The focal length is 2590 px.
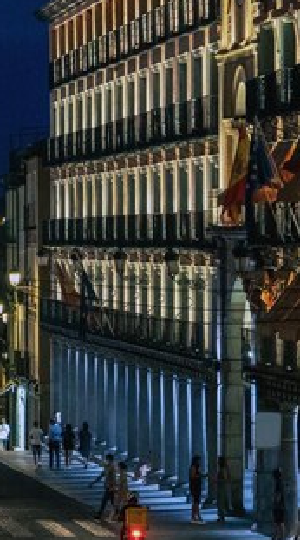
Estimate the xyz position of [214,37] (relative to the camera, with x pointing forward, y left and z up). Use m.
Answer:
(68.87, -1.71, 6.18)

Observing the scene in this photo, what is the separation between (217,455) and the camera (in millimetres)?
64974

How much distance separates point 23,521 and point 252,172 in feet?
35.0

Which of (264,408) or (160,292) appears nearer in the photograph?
(264,408)

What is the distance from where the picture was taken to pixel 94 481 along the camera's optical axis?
235ft

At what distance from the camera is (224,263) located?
200ft

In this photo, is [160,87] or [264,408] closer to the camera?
[264,408]

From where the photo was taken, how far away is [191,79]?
72.8m

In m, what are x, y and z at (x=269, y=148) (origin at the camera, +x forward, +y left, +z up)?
(55.83, -2.58, 2.62)

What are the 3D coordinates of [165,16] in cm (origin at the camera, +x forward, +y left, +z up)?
(7581, -46, 741)

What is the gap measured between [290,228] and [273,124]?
3.29 metres

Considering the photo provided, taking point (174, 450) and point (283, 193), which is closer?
point (283, 193)

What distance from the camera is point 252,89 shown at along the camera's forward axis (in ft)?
197

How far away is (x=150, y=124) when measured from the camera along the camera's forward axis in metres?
78.3

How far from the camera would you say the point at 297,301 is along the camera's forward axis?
52579mm

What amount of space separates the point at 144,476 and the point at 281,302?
20418 millimetres

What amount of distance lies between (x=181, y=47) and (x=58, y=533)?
22.4 m

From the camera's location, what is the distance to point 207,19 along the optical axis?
2728 inches

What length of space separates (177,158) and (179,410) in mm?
7511

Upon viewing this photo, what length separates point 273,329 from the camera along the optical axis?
179 feet

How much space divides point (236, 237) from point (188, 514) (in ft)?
22.1
